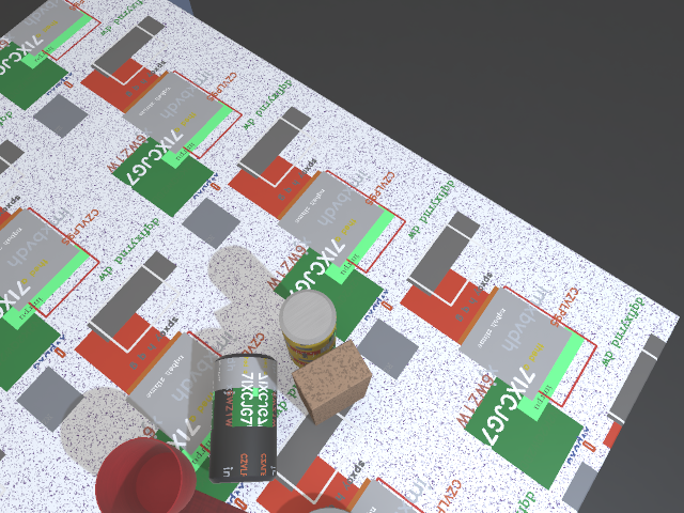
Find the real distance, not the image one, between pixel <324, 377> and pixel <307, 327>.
about 48 mm
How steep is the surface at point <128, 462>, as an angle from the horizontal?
about 85 degrees
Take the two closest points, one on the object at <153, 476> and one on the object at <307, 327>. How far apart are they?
about 140 mm
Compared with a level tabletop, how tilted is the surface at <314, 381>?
about 0 degrees
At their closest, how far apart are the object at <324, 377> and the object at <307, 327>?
about 13 mm
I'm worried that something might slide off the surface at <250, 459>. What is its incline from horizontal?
about 20 degrees
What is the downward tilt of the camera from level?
about 68 degrees
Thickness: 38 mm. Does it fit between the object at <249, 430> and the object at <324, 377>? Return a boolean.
false
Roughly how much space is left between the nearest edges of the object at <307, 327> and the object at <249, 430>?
about 16 mm
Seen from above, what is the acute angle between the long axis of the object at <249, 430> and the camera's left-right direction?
about 88 degrees
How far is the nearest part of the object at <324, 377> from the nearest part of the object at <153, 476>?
about 123 mm
